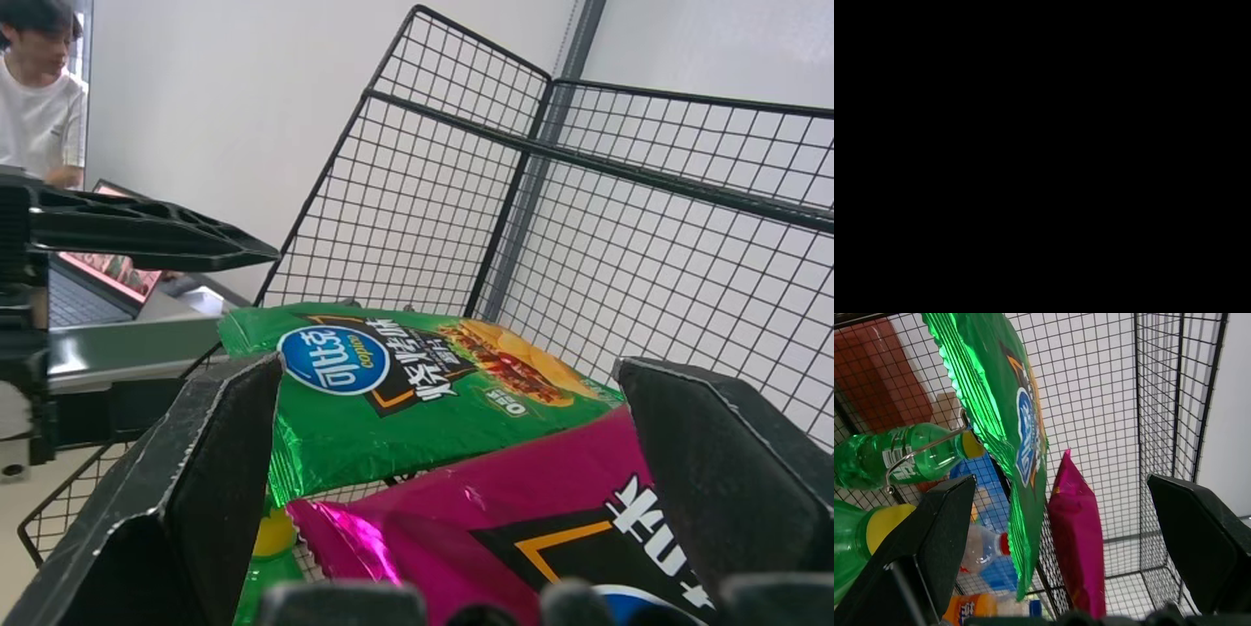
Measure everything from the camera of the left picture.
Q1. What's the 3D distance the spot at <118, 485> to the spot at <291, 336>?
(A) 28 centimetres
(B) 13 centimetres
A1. (B) 13 centimetres

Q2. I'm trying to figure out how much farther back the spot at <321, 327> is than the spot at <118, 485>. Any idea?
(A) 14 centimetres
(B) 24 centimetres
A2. (A) 14 centimetres

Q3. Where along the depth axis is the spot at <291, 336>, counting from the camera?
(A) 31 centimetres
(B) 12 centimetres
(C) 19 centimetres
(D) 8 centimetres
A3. (C) 19 centimetres

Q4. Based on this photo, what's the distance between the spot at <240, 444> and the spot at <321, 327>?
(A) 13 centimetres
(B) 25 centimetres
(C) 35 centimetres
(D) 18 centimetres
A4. (A) 13 centimetres

